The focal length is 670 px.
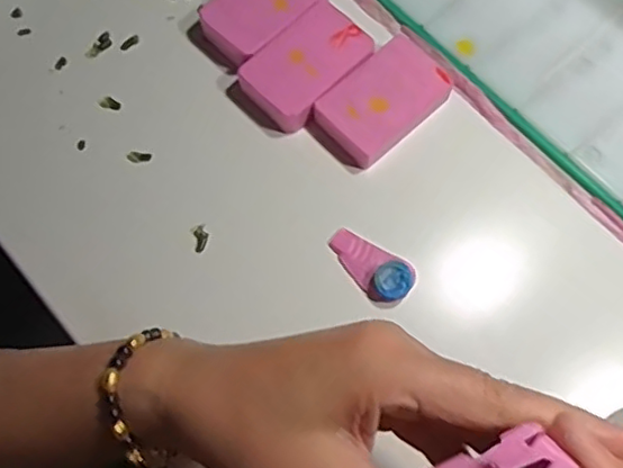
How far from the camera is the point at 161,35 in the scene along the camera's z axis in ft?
1.342

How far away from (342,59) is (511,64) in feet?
0.324

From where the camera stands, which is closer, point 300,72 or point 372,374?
point 372,374

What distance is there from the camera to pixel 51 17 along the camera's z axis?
0.417 metres

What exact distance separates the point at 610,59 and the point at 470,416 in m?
0.264

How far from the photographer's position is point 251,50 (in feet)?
1.246

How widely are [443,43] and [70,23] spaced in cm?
22.9

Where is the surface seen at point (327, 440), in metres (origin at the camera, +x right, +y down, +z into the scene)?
(0.005, 0.068, 0.221)

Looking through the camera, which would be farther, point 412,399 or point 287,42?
point 287,42

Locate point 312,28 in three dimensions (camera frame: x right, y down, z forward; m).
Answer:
(0.000, -0.118, 0.384)

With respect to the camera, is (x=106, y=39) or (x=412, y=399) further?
(x=106, y=39)

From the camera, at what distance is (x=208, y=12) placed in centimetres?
39.8

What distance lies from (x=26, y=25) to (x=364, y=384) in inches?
13.10

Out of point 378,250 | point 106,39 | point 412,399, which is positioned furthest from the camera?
point 106,39

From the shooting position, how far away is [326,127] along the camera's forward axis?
1.229 ft

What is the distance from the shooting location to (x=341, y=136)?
1.213 ft

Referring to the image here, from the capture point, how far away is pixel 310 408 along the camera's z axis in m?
0.218

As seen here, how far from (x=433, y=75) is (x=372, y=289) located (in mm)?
124

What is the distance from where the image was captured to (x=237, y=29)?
38.5 centimetres

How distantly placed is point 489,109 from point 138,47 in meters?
0.214

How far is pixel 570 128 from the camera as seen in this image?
37.5 centimetres

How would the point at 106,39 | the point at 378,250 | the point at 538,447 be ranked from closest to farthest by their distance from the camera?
1. the point at 538,447
2. the point at 378,250
3. the point at 106,39

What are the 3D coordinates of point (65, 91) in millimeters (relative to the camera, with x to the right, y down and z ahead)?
(-147, -85, 399)
